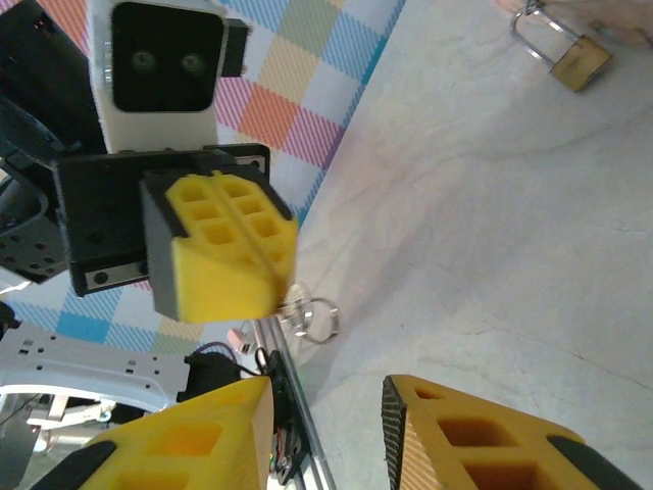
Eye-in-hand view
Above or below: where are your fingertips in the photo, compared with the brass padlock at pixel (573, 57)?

In the photo, the fingertips are below the brass padlock at pixel (573, 57).

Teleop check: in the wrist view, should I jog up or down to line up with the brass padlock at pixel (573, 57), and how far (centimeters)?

6.8cm up in the wrist view.

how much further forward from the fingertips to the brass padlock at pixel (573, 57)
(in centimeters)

I'd say 24.6cm.

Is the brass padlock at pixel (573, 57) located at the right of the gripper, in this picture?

yep

